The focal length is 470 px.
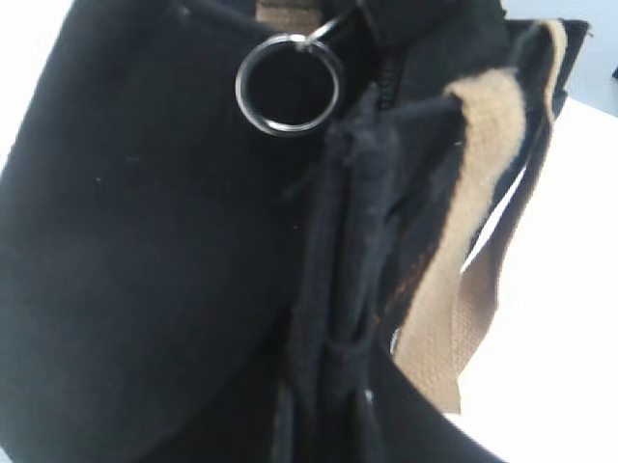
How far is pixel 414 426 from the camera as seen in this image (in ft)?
0.232

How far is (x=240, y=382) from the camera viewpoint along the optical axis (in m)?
0.084

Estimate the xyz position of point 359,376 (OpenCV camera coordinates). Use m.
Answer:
(0.009, 0.029, 0.085)

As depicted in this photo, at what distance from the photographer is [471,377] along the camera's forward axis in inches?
11.31

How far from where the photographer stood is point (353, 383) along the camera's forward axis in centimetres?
8.3

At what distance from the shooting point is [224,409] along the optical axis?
75 mm

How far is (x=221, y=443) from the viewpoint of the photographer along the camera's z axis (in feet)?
0.215

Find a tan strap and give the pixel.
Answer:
(463, 242)

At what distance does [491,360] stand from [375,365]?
241 mm

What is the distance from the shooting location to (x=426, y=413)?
7.3 cm

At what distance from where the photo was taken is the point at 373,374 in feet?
0.279

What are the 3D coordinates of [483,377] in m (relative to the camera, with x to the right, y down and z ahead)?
(0.105, 0.098, 0.289)
